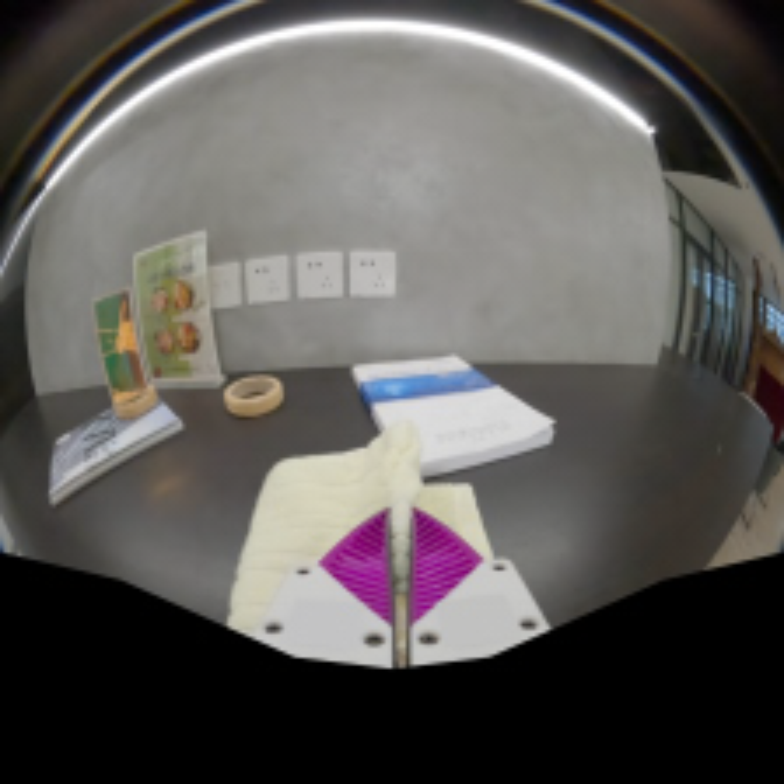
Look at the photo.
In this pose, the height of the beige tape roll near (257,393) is 3.2 cm.
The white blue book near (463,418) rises 2.4 cm from the tabletop.
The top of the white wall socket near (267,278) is 23.4 cm above the tabletop.
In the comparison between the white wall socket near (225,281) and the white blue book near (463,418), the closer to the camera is the white blue book.
